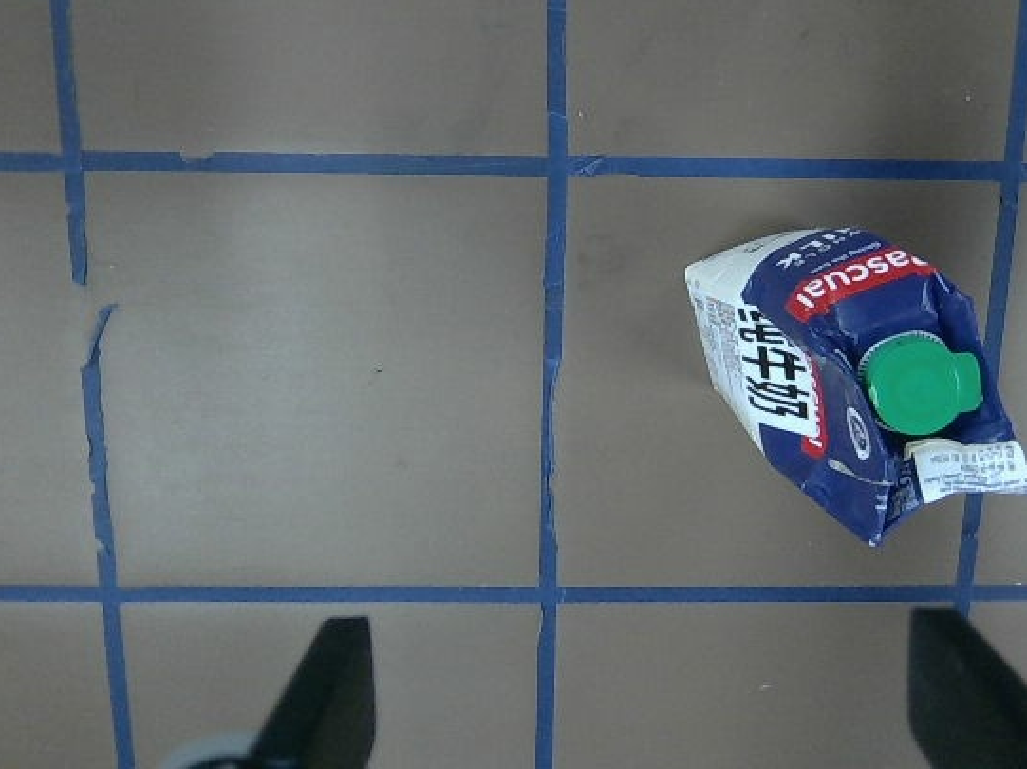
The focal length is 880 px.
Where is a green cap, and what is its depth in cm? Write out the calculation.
Pixel: (921, 384)
Edges: (873, 404), (970, 355)
Size in the image = √((970 - 873)² + (404 - 355)²) = 109 px
True size ≈ 3.5 cm
Distance from the camera = focal length · true size / size in the image = 880 · 3.5 / 109 = 28.3 cm
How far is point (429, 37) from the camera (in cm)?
43.9
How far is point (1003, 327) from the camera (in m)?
0.477
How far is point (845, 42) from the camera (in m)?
0.445
